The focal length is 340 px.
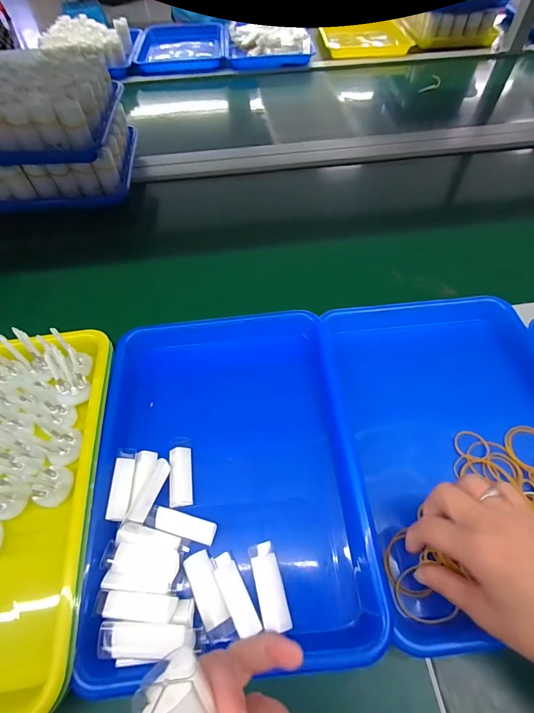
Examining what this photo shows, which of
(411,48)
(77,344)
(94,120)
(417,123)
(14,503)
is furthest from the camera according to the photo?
(417,123)

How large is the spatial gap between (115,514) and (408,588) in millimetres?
265

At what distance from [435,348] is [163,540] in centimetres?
38.8

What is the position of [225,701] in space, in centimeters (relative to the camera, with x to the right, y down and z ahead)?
(-2.0, 17.0, 17.0)

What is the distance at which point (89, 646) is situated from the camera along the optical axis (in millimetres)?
259

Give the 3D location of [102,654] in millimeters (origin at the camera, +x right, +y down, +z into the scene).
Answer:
(-121, 220, 254)

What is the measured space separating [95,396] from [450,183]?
1.428m

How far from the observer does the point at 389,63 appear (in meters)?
1.070

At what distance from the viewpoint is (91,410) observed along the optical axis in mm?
346

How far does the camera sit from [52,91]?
1.703ft

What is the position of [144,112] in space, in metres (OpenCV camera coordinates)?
(-0.372, -0.741, 1.046)

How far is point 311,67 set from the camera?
105.1 centimetres

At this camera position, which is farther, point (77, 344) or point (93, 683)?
point (77, 344)

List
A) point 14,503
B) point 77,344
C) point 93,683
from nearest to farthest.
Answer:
1. point 93,683
2. point 14,503
3. point 77,344

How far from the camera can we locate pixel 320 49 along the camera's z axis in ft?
3.475

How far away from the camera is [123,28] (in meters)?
1.024

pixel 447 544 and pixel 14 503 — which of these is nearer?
pixel 447 544

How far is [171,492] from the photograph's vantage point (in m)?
0.332

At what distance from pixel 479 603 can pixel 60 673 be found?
0.295 m

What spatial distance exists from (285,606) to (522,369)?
36.0cm

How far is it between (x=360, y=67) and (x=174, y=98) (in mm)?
603

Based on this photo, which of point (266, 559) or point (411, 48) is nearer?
point (266, 559)

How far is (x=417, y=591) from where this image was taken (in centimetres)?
28.8
